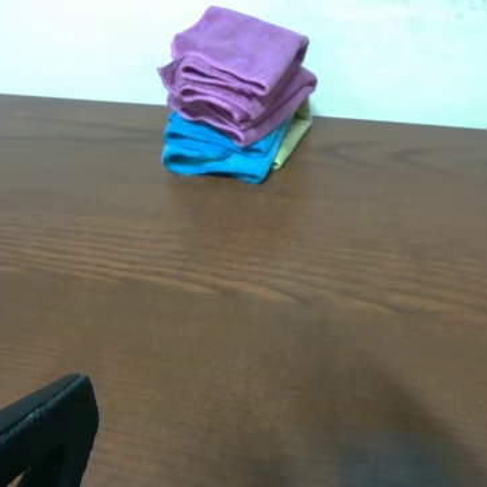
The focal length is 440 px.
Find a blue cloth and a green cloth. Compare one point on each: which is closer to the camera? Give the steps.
Blue cloth: at (202, 153), depth ≈ 45.2 cm
Green cloth: at (292, 137), depth ≈ 52.6 cm
Depths: 45.2 < 52.6
Answer: blue cloth
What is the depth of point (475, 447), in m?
0.246
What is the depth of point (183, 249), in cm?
37.4
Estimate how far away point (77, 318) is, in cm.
31.2
